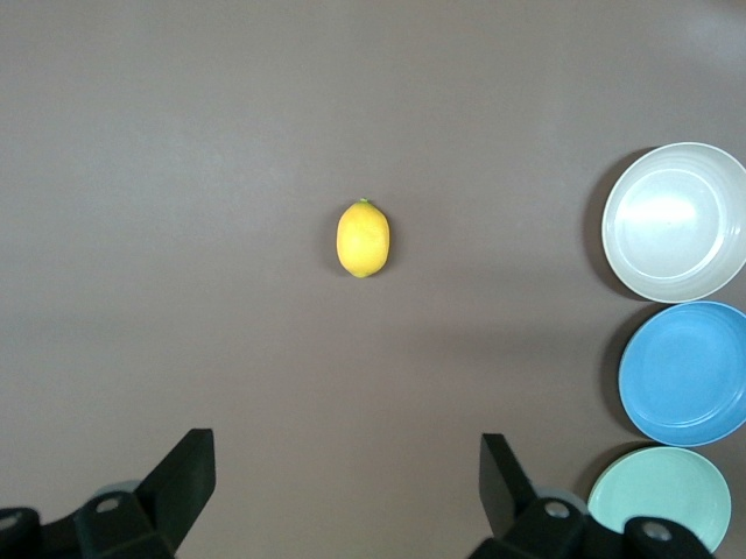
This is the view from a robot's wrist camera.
Range to the lemon?
A: 51.0 cm
B: 82.0 cm
=> A
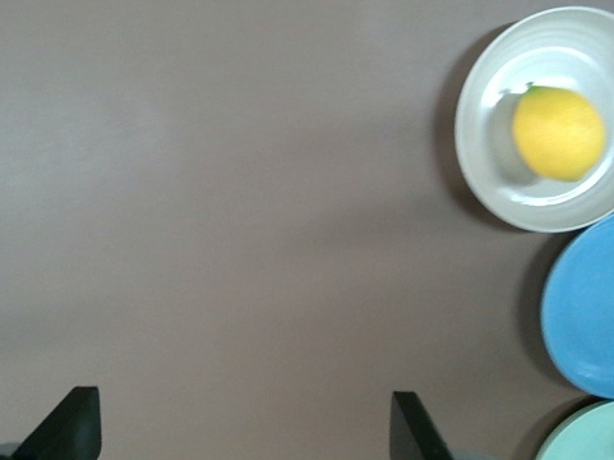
Range to the lemon?
A: 40.6 cm
B: 64.4 cm
C: 102.1 cm
D: 25.6 cm
=> A
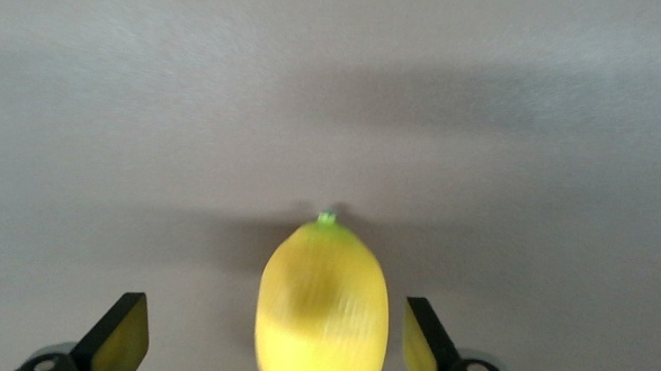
Range to the lemon?
A: 18.4 cm
B: 10.1 cm
=> A
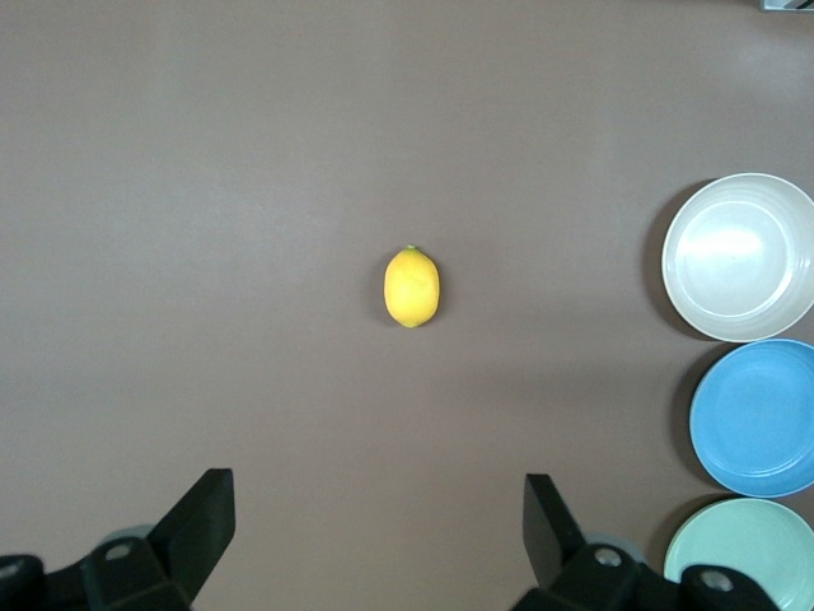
Range to the lemon?
A: 53.6 cm
B: 159.7 cm
C: 92.5 cm
=> A
